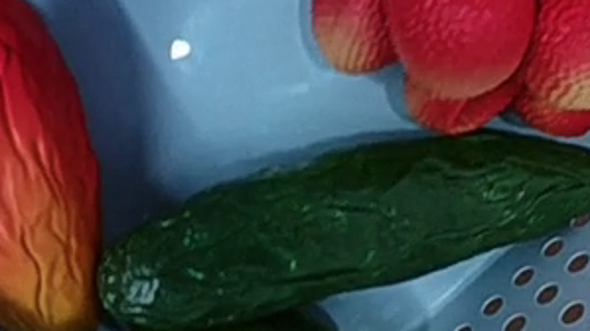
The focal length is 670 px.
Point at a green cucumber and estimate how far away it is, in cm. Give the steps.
Pixel: (393, 211)
Edge pixels: (338, 151), (372, 287)
Span in pixels = sqrt((372 - 338)^2 + (287 - 151)^2) = 140 px
Actual span: about 4.1 cm
Depth = focal length * actual span / span in pixels = 670 * 4.1 / 140 = 19.6 cm
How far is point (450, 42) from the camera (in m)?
0.16
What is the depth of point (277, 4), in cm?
21.5
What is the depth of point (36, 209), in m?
0.16
